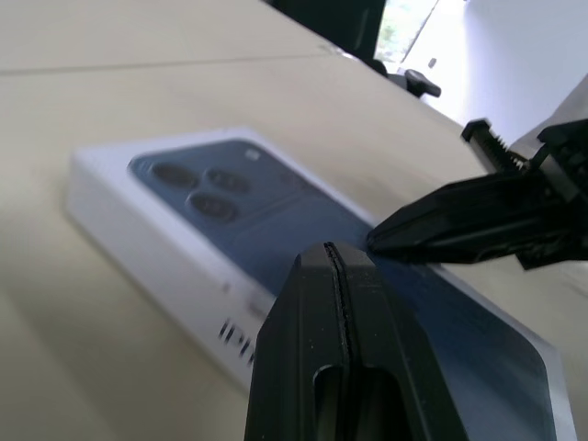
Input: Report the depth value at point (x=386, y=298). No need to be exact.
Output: Roughly 7 cm.
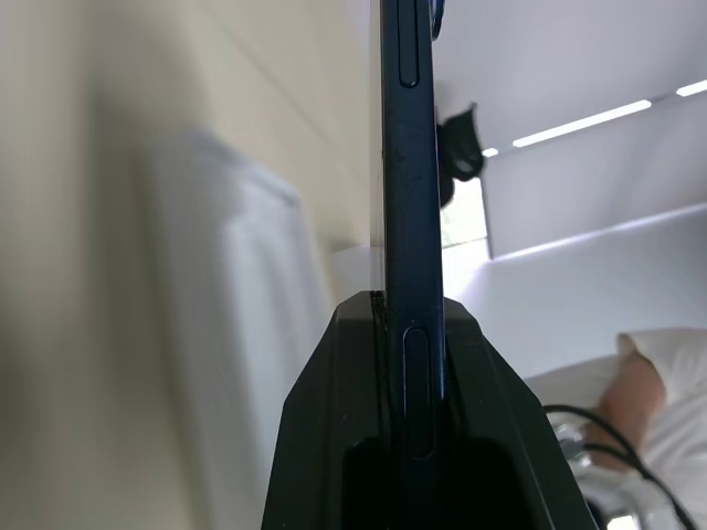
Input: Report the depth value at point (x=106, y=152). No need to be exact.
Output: Roughly 15 cm.
